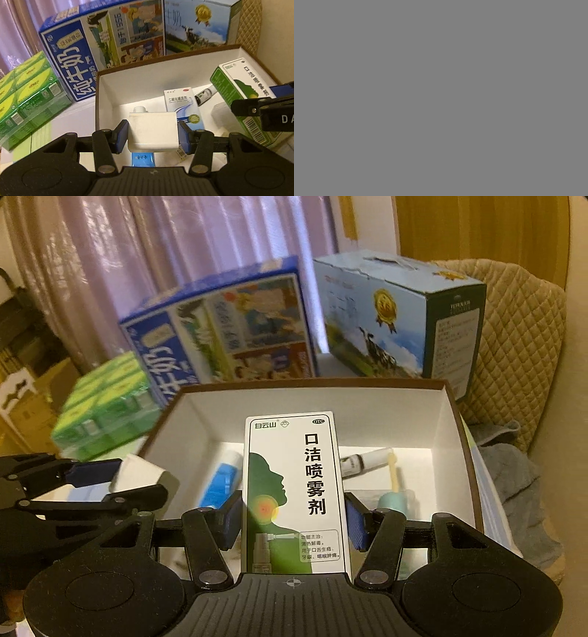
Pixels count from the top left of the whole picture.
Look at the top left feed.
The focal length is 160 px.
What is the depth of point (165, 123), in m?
0.153
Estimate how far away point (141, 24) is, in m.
0.340
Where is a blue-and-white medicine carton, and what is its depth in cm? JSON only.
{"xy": [183, 102], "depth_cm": 32.8}
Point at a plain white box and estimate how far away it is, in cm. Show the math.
Location: (153, 130)
Edge pixels: (152, 112), (153, 152)
Apparent size = √((153 − 152)² + (152 − 112)²) = 40 px
True size ≈ 4.0 cm
Depth = focal length × true size ÷ apparent size = 160 × 4.0 ÷ 40 = 16.0 cm
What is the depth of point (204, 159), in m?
0.068
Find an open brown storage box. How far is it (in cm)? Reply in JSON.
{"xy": [136, 68], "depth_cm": 32.2}
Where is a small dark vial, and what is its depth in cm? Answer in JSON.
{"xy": [204, 94], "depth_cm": 36.2}
